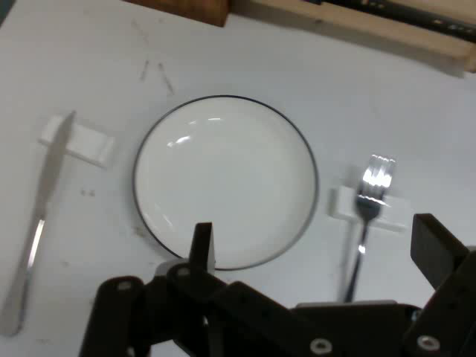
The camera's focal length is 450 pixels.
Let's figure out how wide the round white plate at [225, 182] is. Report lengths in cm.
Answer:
About 18.4 centimeters.
